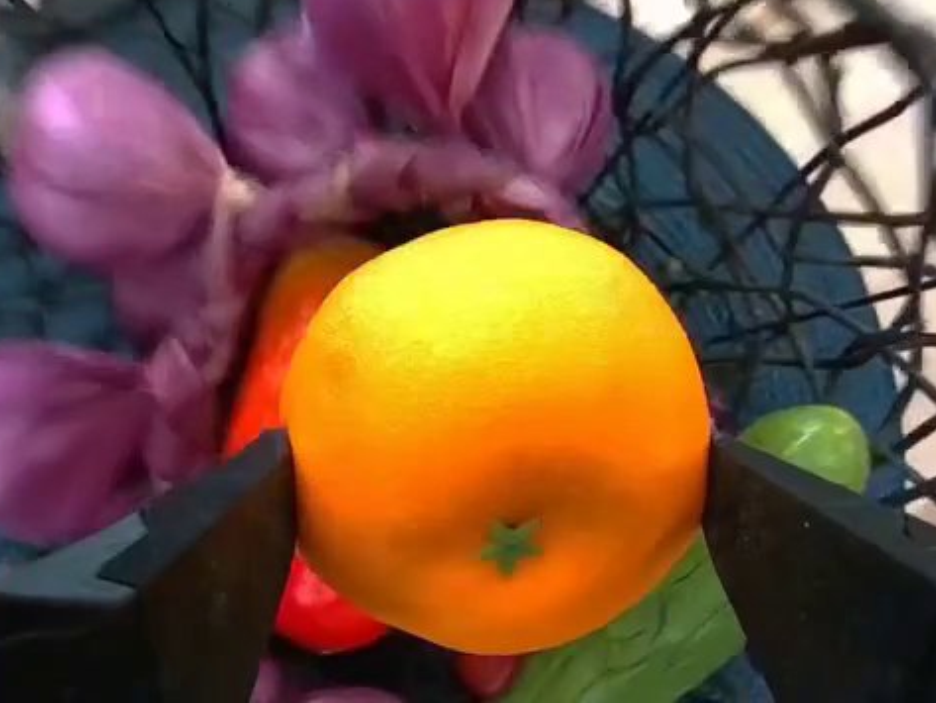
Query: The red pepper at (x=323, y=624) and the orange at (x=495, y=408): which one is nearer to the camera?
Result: The orange
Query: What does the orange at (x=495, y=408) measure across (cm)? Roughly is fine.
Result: Roughly 6 centimetres
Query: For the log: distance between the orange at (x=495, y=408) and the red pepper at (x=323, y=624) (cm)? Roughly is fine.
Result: Roughly 10 centimetres
